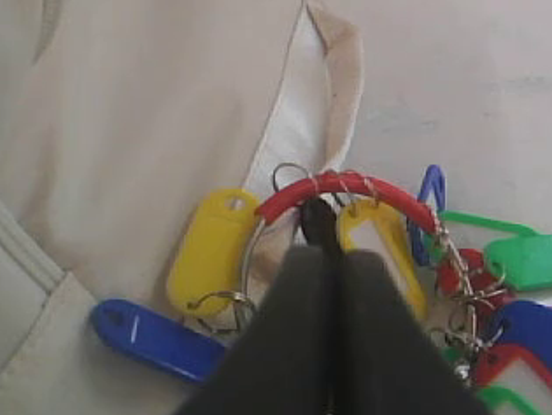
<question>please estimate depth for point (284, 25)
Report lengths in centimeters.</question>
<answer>37.7 centimeters</answer>
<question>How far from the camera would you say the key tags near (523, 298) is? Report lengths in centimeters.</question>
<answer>30.2 centimeters</answer>
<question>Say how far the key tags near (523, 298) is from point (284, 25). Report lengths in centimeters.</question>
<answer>15.7 centimeters</answer>
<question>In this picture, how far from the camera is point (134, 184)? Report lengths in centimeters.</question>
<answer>29.5 centimeters</answer>
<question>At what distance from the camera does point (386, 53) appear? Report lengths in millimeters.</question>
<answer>432 millimeters</answer>
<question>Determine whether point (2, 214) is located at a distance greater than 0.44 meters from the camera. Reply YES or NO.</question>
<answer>NO</answer>
